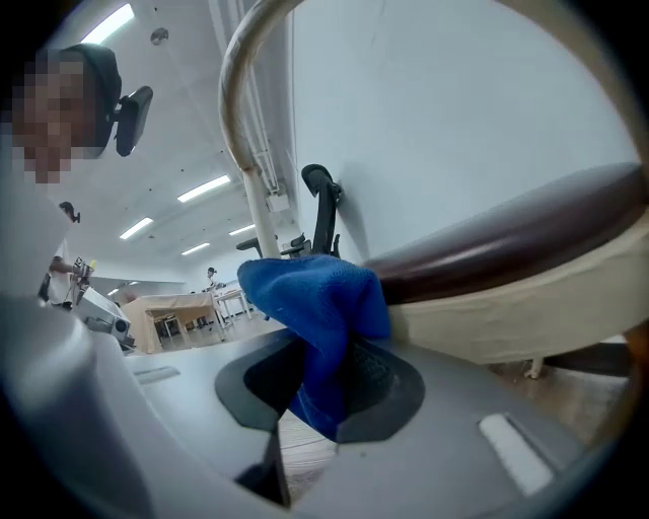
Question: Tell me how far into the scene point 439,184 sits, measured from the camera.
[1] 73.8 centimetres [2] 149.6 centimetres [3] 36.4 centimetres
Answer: [3]

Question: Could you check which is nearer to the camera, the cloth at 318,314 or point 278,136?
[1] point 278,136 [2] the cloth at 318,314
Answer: [2]

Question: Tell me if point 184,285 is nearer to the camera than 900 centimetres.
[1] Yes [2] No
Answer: [1]

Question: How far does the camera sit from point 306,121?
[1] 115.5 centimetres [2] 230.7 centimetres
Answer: [1]

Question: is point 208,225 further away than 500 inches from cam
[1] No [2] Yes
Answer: [1]

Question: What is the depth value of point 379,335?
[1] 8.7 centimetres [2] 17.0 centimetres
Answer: [1]

